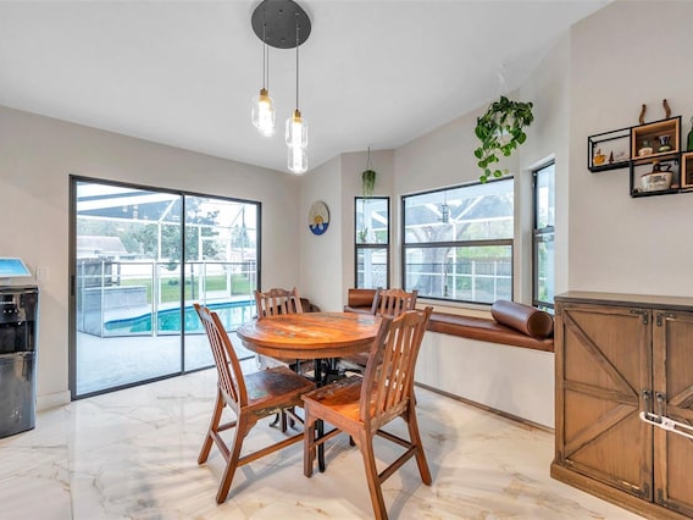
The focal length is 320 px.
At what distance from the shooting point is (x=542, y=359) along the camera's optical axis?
2346mm

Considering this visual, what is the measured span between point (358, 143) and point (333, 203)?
82 centimetres

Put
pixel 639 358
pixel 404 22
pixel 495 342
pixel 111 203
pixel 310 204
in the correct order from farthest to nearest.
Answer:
pixel 310 204, pixel 111 203, pixel 495 342, pixel 404 22, pixel 639 358

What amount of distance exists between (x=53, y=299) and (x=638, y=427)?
4288 millimetres

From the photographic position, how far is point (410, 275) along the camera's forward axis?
4086 millimetres

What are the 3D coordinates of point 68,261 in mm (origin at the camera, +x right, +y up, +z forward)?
(-2504, -17, 2921)

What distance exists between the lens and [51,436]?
7.84 feet

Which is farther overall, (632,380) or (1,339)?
(1,339)

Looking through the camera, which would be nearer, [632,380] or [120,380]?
[632,380]

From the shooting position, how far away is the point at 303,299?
14.9 ft

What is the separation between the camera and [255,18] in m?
1.92

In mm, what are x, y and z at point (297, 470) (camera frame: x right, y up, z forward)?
(-303, -1309, 1973)

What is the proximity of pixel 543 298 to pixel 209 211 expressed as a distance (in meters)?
3.78

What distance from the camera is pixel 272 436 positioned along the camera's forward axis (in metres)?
2.38

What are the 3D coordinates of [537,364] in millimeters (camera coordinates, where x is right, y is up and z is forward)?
(1461, -796, 2374)

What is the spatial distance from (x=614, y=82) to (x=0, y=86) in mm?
4321

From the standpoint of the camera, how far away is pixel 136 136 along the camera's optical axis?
326 centimetres

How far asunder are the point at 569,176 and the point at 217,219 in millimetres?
3689

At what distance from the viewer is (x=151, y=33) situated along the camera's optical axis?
202cm

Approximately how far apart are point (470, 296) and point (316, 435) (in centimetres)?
224

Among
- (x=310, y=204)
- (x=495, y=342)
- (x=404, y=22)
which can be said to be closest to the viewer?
(x=404, y=22)

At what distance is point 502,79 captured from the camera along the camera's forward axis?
2.61 m
